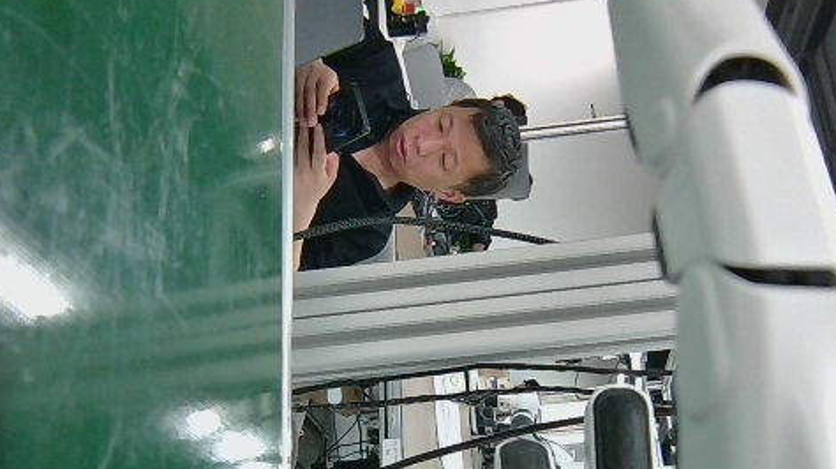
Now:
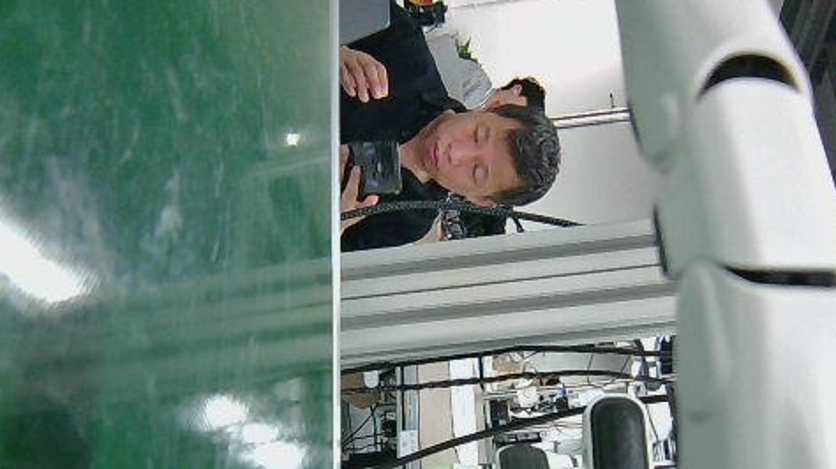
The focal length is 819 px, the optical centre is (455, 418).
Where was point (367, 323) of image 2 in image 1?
[333, 337]
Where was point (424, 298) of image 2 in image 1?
[388, 313]
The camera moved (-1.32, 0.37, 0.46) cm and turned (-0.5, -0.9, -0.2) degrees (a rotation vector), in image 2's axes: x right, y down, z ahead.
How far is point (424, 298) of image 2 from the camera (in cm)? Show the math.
Same point in image 1: (388, 313)
Lens distortion: small
With the camera's turn undone = (388, 313) rotated by (0.5, 0.9, 0.2) degrees = (401, 306)
Disparity in x = 401 - 424 = -23 px
Pixels from centre = 401 - 455 = -54 px
Depth = (focal length * move right - pixels from centre * move ahead) / disparity = (819 * (-1.32) - (-54) * 0.46) / (-23) = (-1081.08 - (-24.84)) / (-23) = -1056.24 / (-23) = 45.9 cm
